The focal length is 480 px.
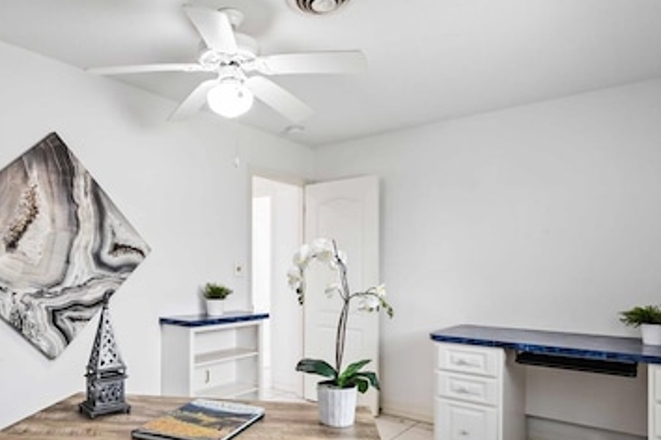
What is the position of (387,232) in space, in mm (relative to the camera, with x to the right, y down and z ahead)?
(471, 137, 4419)

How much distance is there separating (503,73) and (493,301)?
1.66 m

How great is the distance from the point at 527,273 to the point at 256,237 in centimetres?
341

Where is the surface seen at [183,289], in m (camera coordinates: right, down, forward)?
(-1.12, 0.54, 3.44)

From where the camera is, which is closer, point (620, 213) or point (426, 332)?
point (620, 213)

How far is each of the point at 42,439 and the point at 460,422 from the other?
8.46 ft

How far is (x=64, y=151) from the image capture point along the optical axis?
8.94 feet

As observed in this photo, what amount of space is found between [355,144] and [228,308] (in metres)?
1.98

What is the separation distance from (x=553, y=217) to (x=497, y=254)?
1.50 ft

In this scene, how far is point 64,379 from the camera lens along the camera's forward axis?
8.45ft

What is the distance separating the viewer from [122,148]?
3092 mm

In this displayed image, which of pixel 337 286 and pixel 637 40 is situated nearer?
pixel 337 286

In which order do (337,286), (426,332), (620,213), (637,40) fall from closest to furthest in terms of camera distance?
(337,286)
(637,40)
(620,213)
(426,332)

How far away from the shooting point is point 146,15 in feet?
7.57

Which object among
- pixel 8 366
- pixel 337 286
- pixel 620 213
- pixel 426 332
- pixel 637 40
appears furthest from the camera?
pixel 426 332

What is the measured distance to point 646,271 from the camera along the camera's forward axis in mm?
3381

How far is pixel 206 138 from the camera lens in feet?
12.4

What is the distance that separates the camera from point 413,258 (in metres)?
4.26

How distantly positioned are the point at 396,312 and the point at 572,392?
1.42 meters

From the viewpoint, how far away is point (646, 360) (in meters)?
2.69

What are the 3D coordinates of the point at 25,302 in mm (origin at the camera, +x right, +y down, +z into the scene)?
(-1713, 466, 2425)

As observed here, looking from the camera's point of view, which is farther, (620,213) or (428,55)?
(620,213)

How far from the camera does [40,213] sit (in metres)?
2.55
